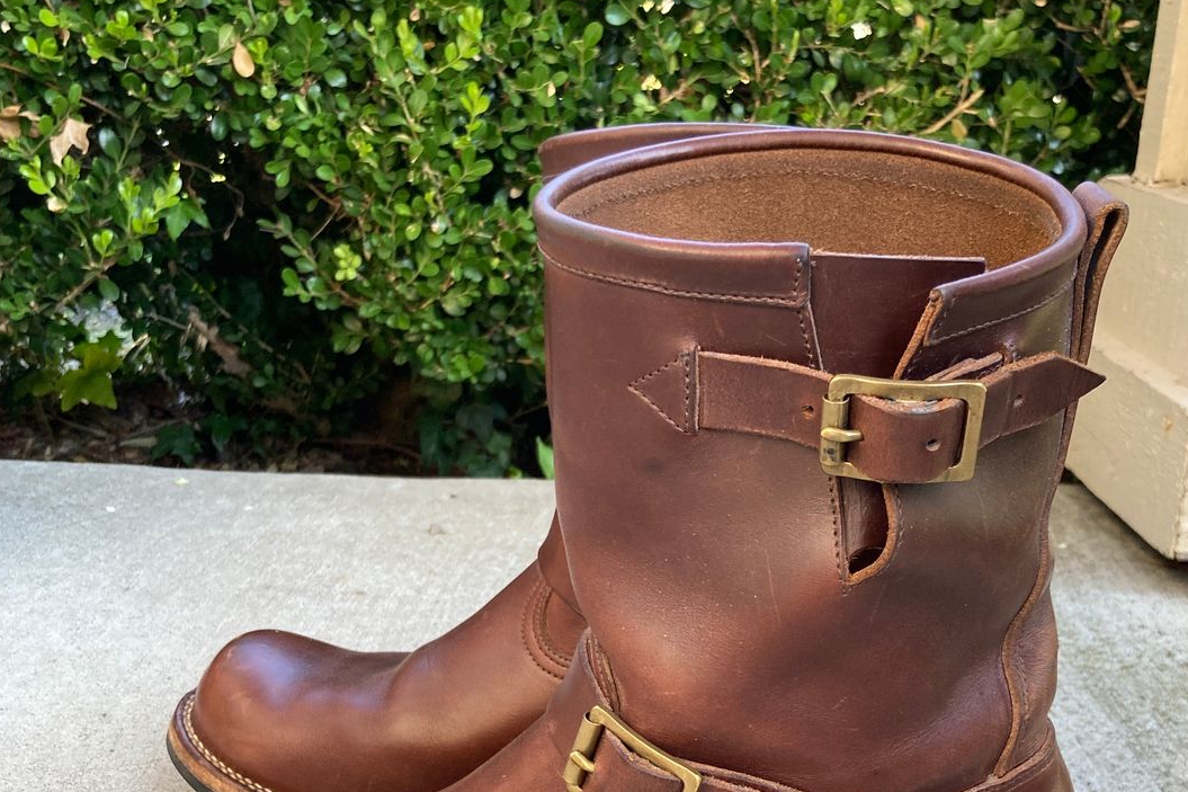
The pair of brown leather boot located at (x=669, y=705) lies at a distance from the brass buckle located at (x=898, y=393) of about 12.2 cm.
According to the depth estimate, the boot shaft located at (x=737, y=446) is 59.7 cm from the camera.
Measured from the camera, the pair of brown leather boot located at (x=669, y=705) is 63.4 cm away.
